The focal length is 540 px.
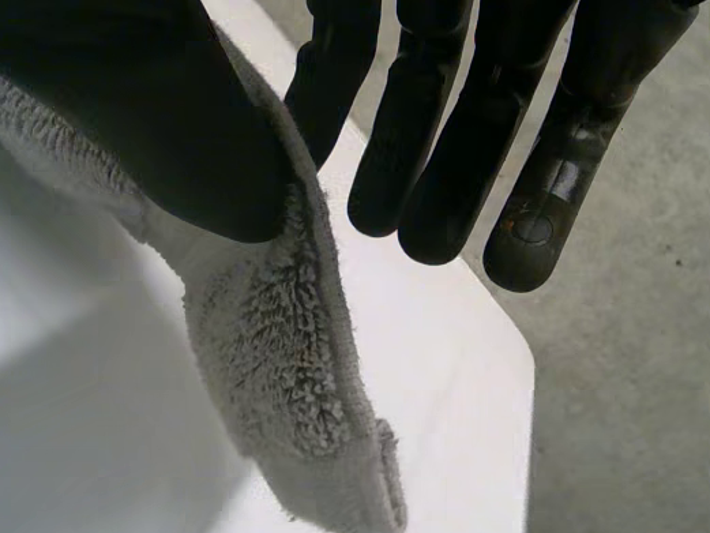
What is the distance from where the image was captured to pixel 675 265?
0.652 metres

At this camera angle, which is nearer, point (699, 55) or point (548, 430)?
point (699, 55)

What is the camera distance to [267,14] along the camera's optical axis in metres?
0.712

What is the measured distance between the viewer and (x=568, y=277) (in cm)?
70.0

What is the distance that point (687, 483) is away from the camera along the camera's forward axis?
2.416ft

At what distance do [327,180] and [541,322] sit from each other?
1.175 feet

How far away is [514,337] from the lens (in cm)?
71.9

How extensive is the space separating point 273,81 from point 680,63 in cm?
44.9

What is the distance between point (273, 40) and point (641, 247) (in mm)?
527

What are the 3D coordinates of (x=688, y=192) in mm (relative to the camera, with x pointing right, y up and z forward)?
(390, 86, 623)

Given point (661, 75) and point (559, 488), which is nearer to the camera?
point (661, 75)

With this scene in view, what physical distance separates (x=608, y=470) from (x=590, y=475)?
2.6 centimetres

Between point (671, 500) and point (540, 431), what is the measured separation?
20.2 centimetres

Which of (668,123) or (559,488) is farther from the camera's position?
(559,488)

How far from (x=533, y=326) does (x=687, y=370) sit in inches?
7.81

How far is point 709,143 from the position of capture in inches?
23.62

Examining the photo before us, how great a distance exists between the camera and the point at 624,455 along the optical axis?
2.476 ft

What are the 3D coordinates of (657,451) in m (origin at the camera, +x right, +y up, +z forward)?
(0.421, -0.259, 0.737)

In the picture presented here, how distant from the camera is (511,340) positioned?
0.707m

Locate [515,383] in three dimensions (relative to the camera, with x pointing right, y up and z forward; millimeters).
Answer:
(196, -143, 652)

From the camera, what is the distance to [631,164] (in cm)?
63.3
